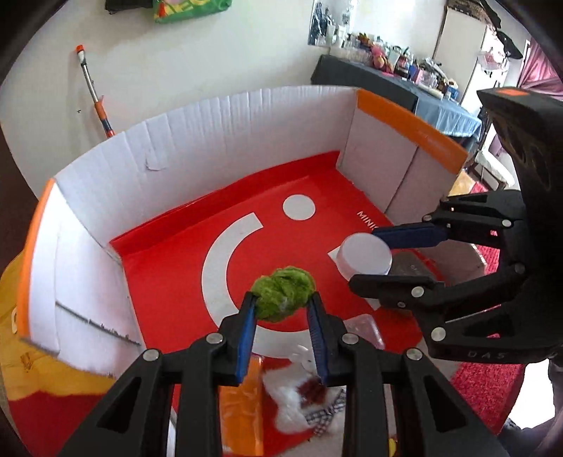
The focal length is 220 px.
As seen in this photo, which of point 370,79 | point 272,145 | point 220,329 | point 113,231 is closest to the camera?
point 220,329

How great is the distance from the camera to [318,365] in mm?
76

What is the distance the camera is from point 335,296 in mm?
162

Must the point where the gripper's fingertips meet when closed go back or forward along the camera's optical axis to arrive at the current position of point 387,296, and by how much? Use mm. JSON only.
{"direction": "back", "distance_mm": 23}

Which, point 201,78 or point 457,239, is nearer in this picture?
point 457,239

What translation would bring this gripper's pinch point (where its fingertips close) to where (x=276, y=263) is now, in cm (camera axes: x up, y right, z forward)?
(1.9, -0.4, 4.5)

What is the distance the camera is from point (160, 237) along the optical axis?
17.1 cm

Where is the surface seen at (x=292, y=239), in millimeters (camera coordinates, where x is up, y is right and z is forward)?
(4, 9, 190)

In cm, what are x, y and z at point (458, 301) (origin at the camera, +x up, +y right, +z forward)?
(-2.6, 8.1, 7.2)

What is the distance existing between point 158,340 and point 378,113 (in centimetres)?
27.1

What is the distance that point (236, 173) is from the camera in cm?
18.0

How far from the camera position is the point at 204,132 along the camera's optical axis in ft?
0.447

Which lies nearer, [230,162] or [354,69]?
[230,162]

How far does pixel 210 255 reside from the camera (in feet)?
0.570

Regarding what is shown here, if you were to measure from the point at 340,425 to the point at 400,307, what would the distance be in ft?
0.265

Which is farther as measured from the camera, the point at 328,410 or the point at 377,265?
the point at 377,265

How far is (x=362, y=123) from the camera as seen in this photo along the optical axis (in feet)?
0.613

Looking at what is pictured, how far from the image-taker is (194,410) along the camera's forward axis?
0.140ft

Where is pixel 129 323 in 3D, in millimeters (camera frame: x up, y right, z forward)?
(-61, -117, 127)

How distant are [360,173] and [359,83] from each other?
903mm

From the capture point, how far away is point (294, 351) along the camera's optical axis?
0.447 feet

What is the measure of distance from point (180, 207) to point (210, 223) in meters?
0.033

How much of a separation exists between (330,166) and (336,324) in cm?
19.8

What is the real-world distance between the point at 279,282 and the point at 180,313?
0.090 metres

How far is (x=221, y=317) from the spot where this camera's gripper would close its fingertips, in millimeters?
51

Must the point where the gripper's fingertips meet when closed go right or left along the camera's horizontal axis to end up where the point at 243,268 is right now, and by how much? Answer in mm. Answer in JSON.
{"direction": "left", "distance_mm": 31}

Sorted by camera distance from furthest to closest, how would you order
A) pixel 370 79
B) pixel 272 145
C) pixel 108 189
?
pixel 370 79
pixel 272 145
pixel 108 189
